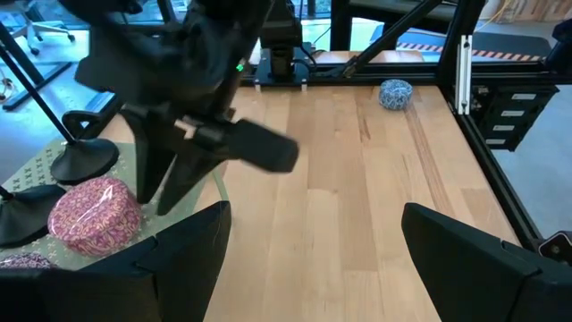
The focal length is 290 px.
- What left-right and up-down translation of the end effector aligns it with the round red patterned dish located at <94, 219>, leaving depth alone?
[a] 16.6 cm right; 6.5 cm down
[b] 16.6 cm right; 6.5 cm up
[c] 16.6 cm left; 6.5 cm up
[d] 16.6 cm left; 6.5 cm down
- d
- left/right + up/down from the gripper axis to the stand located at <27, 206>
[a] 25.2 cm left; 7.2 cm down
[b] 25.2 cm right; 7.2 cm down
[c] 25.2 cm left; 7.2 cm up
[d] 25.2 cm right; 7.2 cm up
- a
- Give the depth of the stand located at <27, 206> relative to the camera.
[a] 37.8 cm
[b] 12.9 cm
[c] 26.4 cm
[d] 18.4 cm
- c
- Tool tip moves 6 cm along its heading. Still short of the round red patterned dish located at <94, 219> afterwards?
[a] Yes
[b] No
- a
